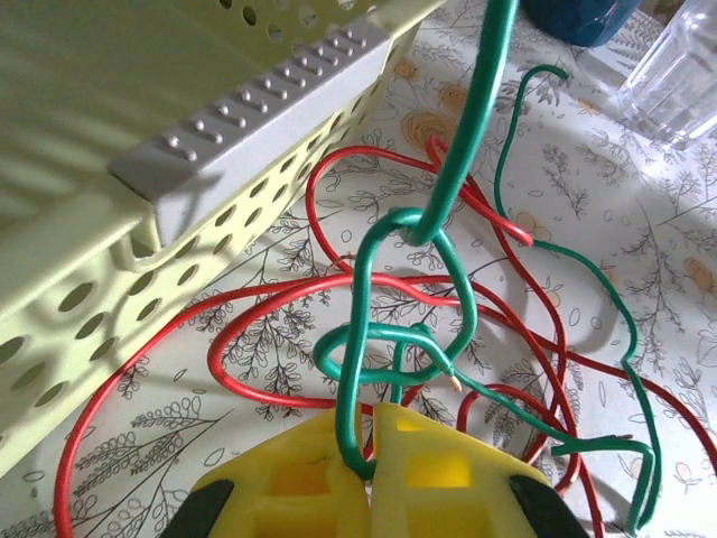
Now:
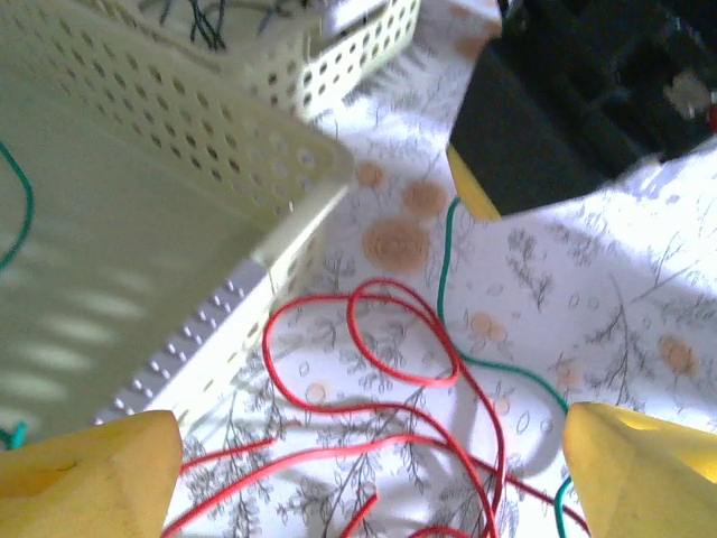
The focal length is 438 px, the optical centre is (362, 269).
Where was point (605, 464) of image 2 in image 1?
on the gripper
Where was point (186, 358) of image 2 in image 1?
[306, 86]
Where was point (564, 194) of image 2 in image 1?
moved
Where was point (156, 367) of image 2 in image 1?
[268, 85]
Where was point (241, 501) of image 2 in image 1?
[279, 364]
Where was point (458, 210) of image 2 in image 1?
[494, 117]
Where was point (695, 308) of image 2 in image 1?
[710, 239]
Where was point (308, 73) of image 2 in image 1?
out of view
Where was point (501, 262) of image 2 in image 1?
[539, 171]
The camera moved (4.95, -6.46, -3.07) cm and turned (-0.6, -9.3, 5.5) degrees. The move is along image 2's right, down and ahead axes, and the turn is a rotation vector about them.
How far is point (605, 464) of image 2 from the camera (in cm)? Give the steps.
Same point in image 1: it moves with the camera, so can't triangulate
Depth by eye ~ 7.8 cm
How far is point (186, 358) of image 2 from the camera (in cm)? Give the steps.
Same point in image 1: (306, 86)
Lens distortion: small
Without the rotation = (306, 86) rotated by (0.6, 9.3, -5.5) degrees = (360, 85)
Disparity in y = 85 - 358 = -273 px
Pixels from centre = 85 - 269 = -184 px
Depth = (focal length * move down - pixels from centre * move ahead) / disparity = (438 * (-6.46) - (-184) * (-3.07)) / (-273) = (-2829.48 - 564.88) / (-273) = -3394.36 / (-273) = 12.4 cm
